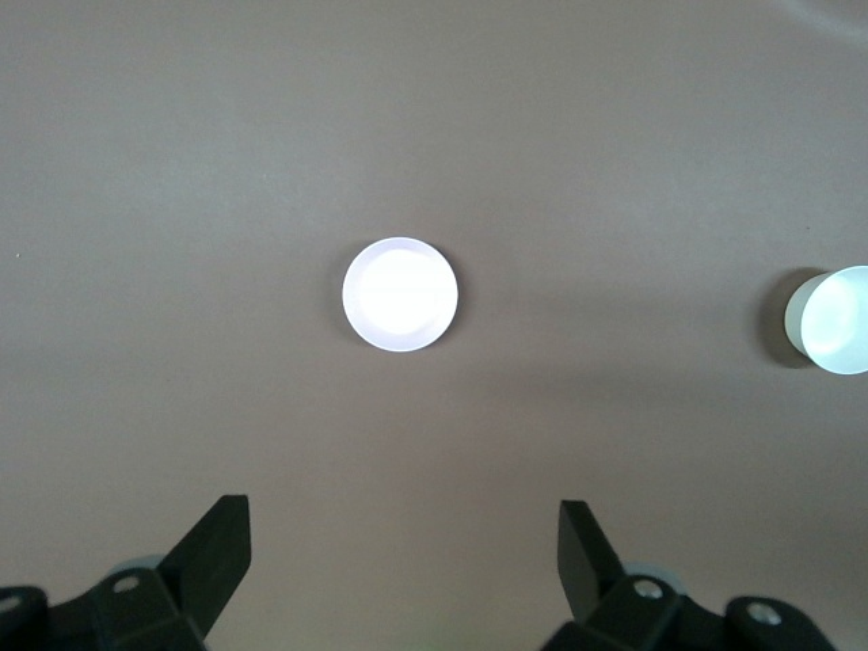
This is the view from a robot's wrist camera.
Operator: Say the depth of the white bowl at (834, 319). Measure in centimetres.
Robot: The depth is 56.8 cm.
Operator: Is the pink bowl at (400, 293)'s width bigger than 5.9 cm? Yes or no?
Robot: yes
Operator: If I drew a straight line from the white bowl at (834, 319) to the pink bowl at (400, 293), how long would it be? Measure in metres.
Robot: Around 0.476 m.
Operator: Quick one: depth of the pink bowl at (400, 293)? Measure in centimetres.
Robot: Estimated at 58.5 cm.
